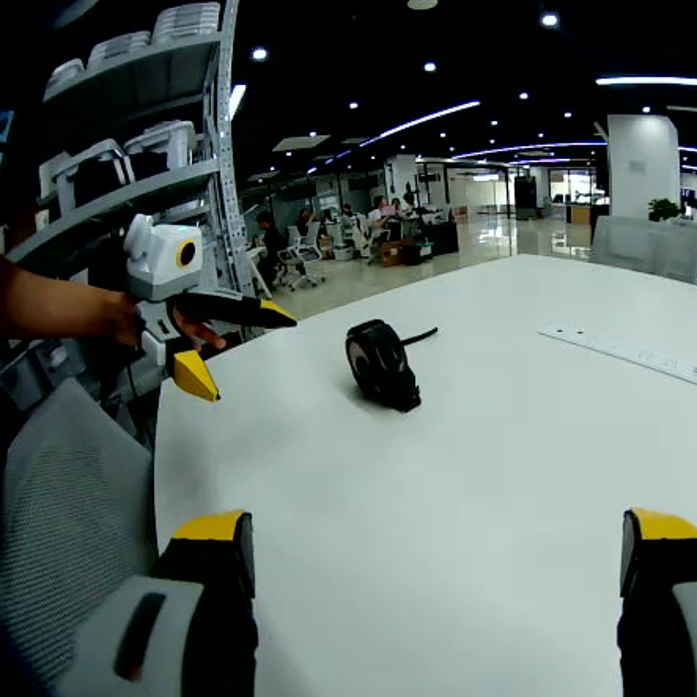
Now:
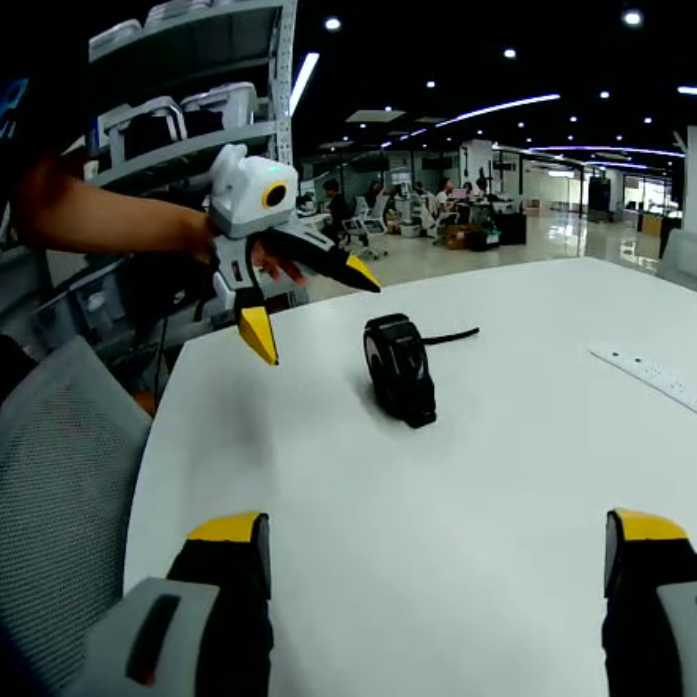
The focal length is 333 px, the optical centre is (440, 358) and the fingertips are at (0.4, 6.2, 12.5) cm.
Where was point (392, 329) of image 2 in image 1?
[373, 332]
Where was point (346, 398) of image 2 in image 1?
[335, 399]
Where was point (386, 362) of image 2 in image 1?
[372, 360]
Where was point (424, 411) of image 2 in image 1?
[410, 396]
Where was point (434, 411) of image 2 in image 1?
[418, 396]
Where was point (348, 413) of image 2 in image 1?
[339, 410]
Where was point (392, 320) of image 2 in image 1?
[371, 325]
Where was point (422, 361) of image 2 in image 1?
[402, 355]
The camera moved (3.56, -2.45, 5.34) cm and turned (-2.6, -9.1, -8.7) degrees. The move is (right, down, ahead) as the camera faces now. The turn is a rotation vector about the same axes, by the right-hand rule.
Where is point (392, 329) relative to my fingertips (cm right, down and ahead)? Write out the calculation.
Same point in image 1: (373, 332)
Lens distortion: small
Without the rotation = (373, 332) rotated by (2.6, 9.1, 8.7) degrees = (432, 312)
Disparity in x = 432 - 392 = 40 px
Pixels from centre = 432 - 440 = -8 px
Depth = (focal length · move right - pixels from centre · move ahead) / disparity = (333 · 3.56 - (-8) · 5.34) / 40 = (1185.48 - (-42.72)) / 40 = 1228.2 / 40 = 30.7 cm
Right of the camera = (x - centre x) · depth / focal length = (392 - 440) · 30.7 / 333 = -4.4 cm
Down from the camera = (y - centre y) · depth / focal length = (329 - 358) · 30.7 / 333 = -2.7 cm
Offset = (right, down, depth) - fingertips = (-4.4, -2.7, 30.7) - (0.4, 6.2, 12.5) = (-4.8, -8.9, 18.2) cm
Between the fingers? no
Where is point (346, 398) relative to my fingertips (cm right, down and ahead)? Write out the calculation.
Same point in image 1: (335, 399)
Lens distortion: small
Without the rotation = (335, 399) rotated by (2.6, 9.1, 8.7) degrees = (387, 371)
Disparity in x = 387 - 346 = 41 px
Pixels from centre = 387 - 440 = -53 px
Depth = (focal length · move right - pixels from centre · move ahead) / disparity = (333 · 3.56 - (-53) · 5.34) / 41 = (1185.48 - (-283.02)) / 41 = 1468.5 / 41 = 35.8 cm
Right of the camera ≈ -10.4 cm
Down from the camera ≈ 4.5 cm
Offset = (right, down, depth) - fingertips = (-10.4, 4.5, 35.8) - (0.4, 6.2, 12.5) = (-10.8, -1.7, 23.3) cm
Between the fingers? no
